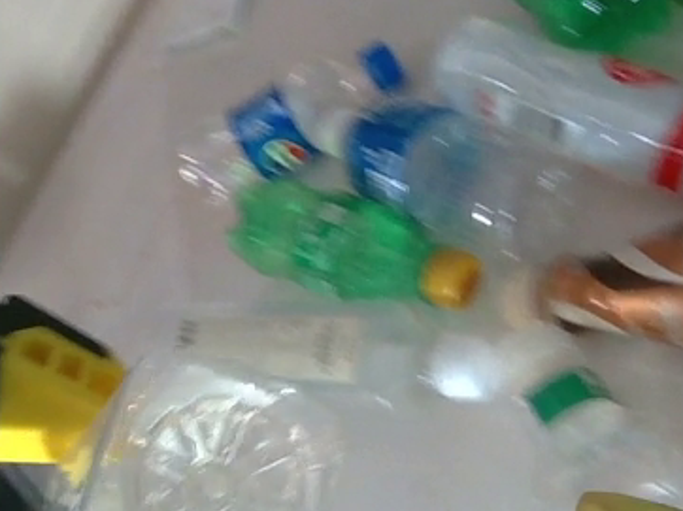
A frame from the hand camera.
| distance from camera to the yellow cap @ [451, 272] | 36 cm |
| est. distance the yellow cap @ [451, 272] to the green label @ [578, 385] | 8 cm |
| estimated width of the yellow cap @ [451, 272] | 3 cm |
